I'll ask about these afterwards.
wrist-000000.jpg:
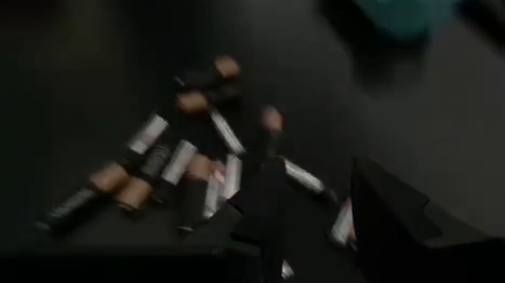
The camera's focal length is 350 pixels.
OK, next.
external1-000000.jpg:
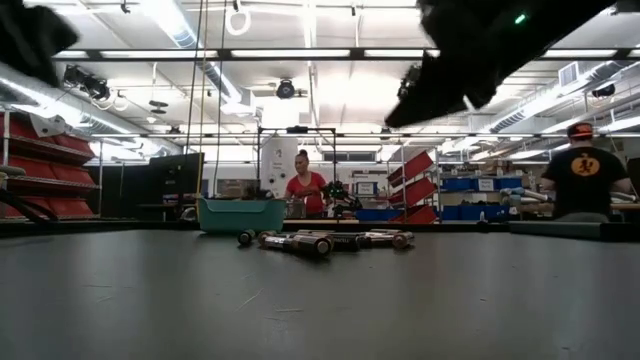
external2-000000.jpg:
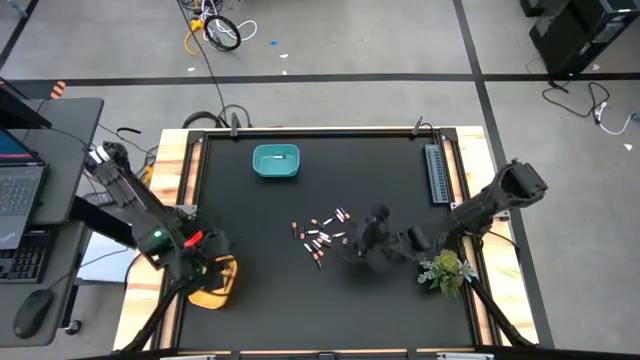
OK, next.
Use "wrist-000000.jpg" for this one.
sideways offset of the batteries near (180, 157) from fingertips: 75 millimeters left
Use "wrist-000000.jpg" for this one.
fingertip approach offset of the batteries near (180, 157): 108 millimeters
